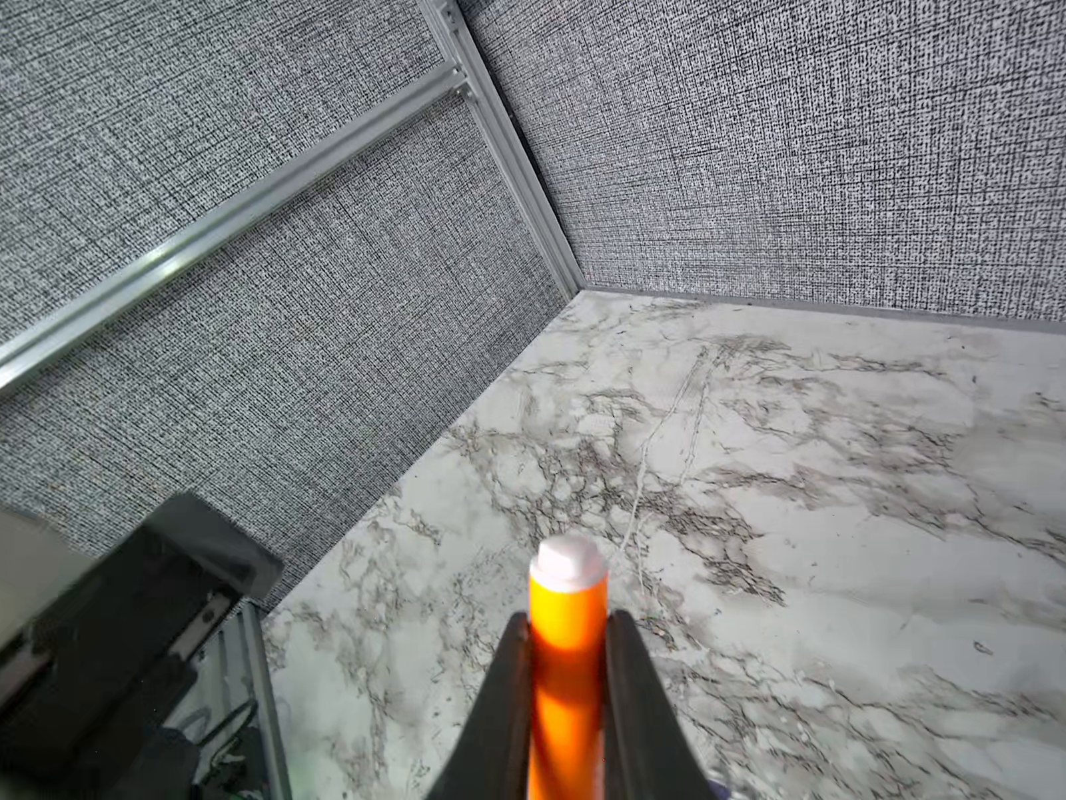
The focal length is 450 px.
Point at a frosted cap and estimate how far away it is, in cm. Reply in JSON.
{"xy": [566, 565], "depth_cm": 8.3}
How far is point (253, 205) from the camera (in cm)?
56.6
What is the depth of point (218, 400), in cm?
60.2
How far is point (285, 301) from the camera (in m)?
0.630
